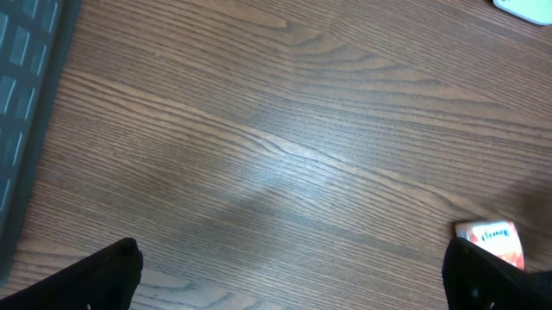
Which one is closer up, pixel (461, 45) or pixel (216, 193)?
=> Pixel (216, 193).
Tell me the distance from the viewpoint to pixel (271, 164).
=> 0.288 meters.
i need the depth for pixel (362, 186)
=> 0.298 meters.
